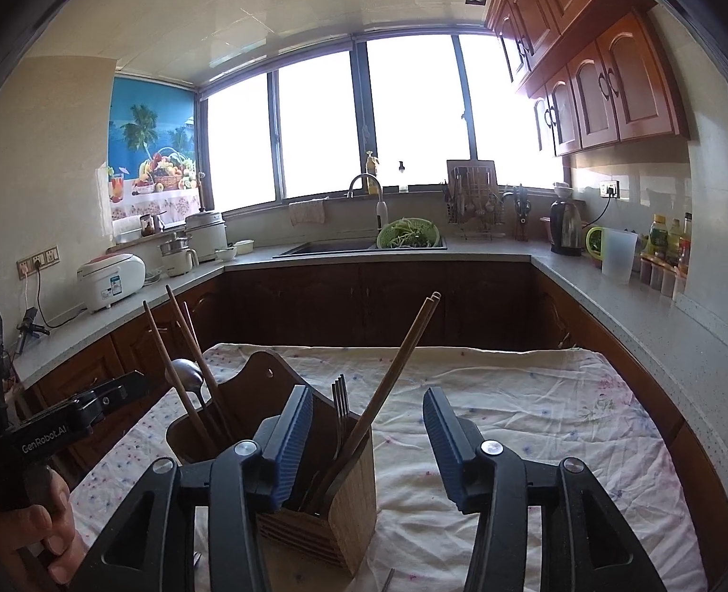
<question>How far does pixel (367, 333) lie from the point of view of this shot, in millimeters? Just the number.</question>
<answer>1300</answer>
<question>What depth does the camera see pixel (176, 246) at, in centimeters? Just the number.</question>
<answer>127.0</answer>
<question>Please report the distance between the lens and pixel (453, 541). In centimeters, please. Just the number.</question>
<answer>18.3</answer>
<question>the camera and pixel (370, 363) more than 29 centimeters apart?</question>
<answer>yes</answer>
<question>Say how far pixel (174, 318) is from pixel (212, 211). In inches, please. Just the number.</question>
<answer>32.4</answer>
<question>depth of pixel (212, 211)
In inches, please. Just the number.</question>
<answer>62.0</answer>
